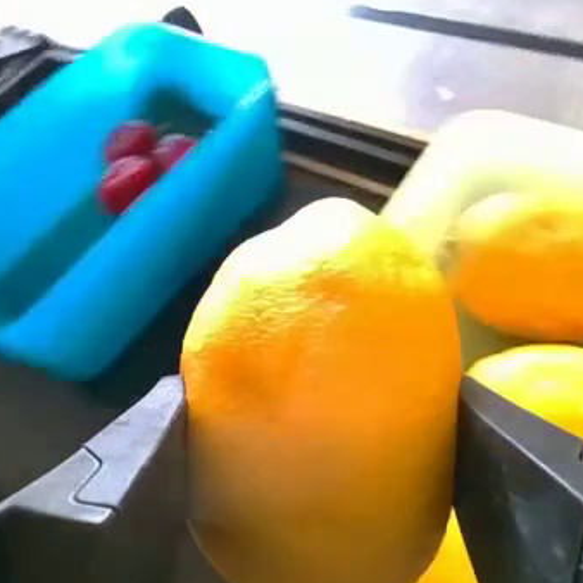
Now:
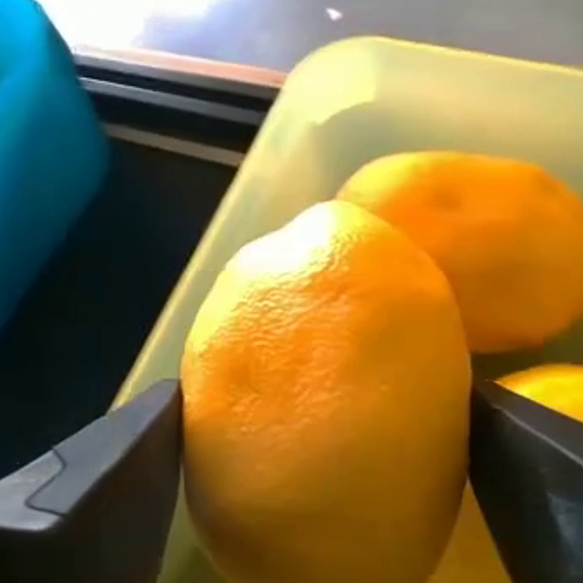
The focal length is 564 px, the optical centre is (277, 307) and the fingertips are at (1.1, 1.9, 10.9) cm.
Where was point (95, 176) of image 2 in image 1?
[269, 189]
